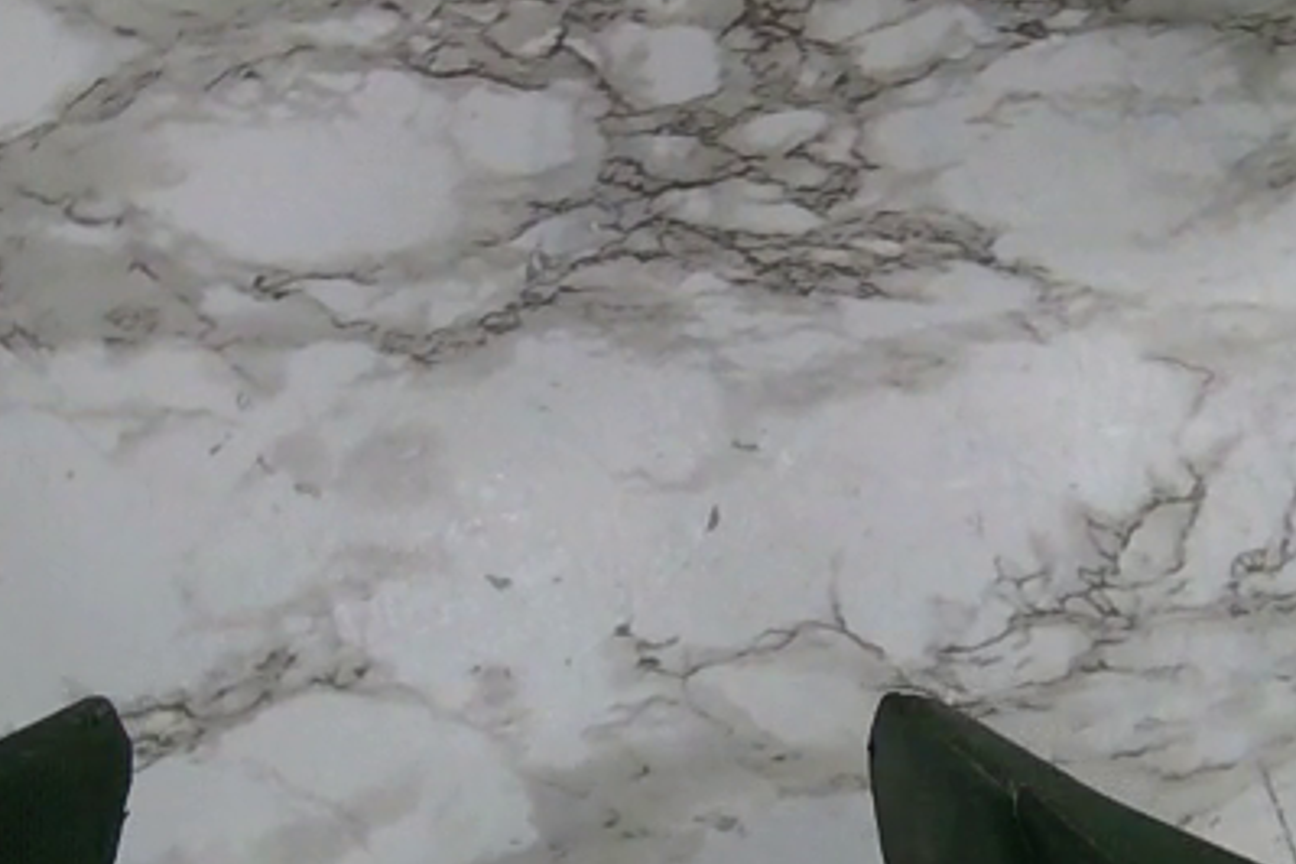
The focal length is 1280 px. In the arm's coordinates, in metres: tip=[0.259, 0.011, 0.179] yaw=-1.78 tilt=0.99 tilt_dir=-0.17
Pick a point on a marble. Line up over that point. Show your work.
Marble: at (488, 293)
Going straight down, the gripper lands at: (562, 718)
Gap right in the image ≈ -0.018 m
Gap up in the image ≈ 0.107 m
Image right, in the arm's axes = (cos(yaw), sin(yaw)) = (cos(-1.78), sin(-1.78)) = (-0.208, -0.978)
Image up, in the arm's axes = (-sin(yaw), cos(yaw)) = (0.978, -0.208)
Move = gap right × image right + gap up × image up = -0.018 × (-0.208, -0.978) + 0.107 × (0.978, -0.208) = (0.108, -0.005) m
Target = tip + move = (0.259, 0.011) + (0.108, -0.005) = (0.367, 0.006) m
Distance to move = √(0.108² + (-0.005)²) = 0.108 m
Lined up already (within 0.02 m)? 0.108 ≥ 0.02, so no
